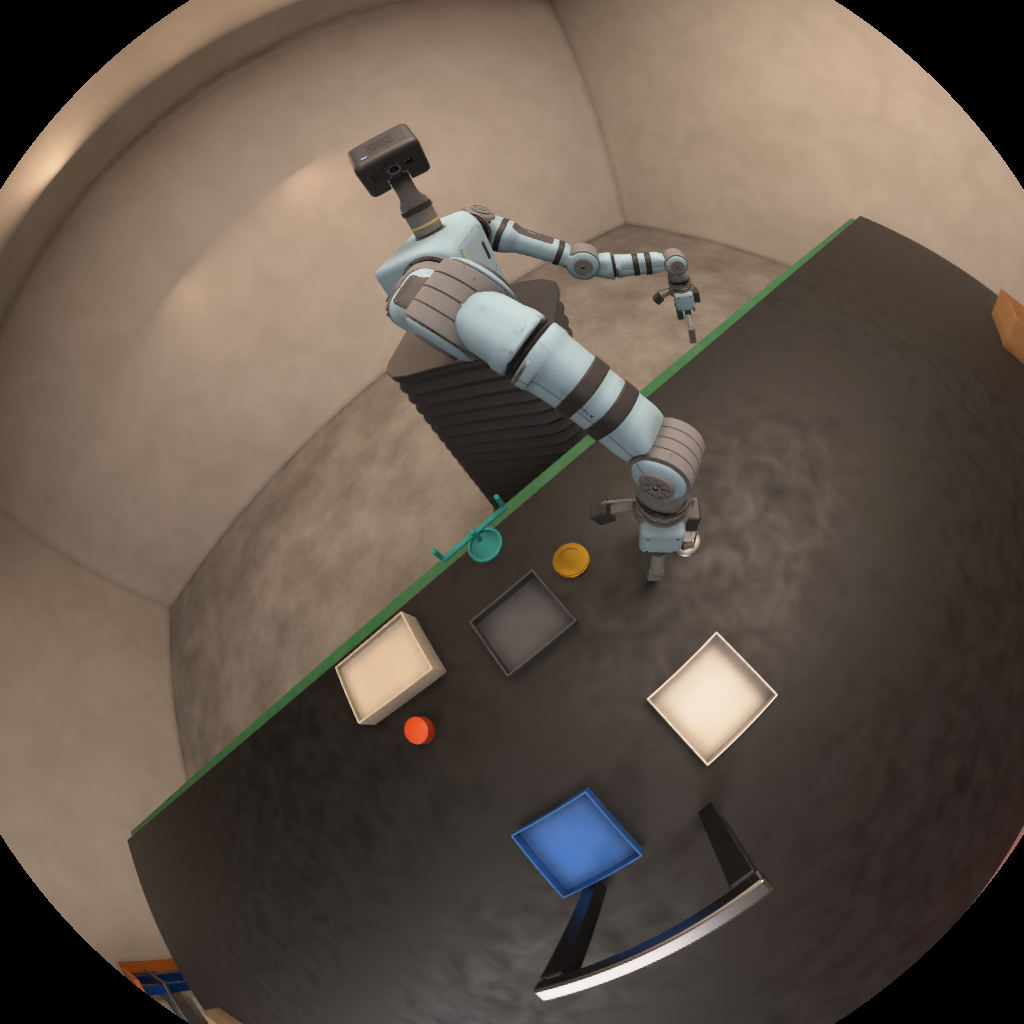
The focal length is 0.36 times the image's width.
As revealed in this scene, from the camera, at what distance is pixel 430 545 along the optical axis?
1767 millimetres

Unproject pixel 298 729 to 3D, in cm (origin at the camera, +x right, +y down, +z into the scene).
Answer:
(-44.7, 45.5, 57.6)

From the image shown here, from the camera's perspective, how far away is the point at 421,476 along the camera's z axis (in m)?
2.025

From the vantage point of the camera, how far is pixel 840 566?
0.396m

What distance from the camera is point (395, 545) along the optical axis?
184.8 cm

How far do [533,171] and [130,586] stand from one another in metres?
5.528

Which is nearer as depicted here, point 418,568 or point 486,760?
point 486,760

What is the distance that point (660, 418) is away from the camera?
296 millimetres

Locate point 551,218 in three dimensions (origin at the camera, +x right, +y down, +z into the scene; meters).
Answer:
(0.370, -2.748, 2.630)

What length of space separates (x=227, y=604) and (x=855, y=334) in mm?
3726

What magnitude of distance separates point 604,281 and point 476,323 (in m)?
2.866

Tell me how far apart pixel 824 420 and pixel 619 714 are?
0.647 meters

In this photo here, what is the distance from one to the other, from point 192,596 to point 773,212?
6115 mm

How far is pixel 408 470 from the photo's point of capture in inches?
82.29

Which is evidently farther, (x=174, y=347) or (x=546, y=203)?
(x=546, y=203)

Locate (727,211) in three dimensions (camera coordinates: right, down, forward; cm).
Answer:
(185.2, -258.2, 197.9)

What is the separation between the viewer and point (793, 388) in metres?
0.561

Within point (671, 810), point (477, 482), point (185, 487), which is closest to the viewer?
point (671, 810)

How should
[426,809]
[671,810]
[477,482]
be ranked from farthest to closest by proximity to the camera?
[477,482], [426,809], [671,810]

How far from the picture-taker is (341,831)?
0.442m

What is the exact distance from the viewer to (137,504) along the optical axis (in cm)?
195.4

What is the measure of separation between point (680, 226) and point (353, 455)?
11.967 feet

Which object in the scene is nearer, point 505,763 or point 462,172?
point 505,763
